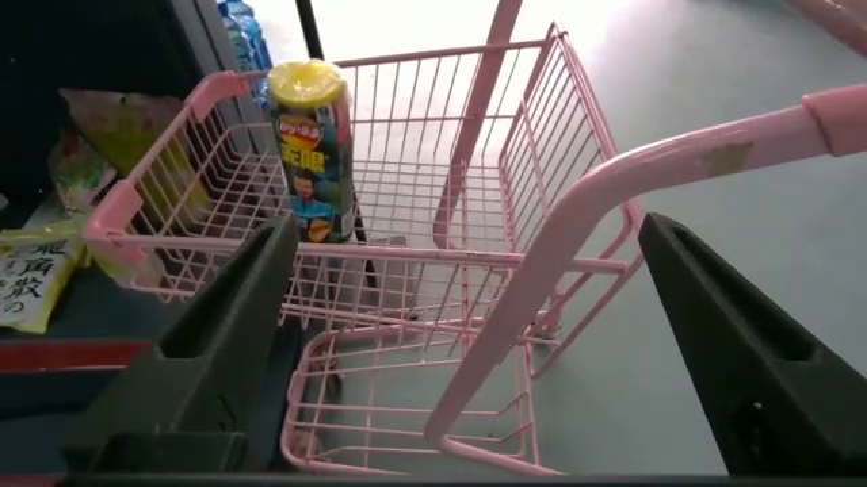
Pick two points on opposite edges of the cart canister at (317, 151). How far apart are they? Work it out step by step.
Real size: about 7.0 cm
Edge pixels: (280, 154), (350, 149)
Size in the image = sqrt((350 - 280)^2 + (154 - 149)^2) = 70 px
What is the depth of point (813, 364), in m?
0.074
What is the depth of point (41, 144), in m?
0.663
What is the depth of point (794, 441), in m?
0.068
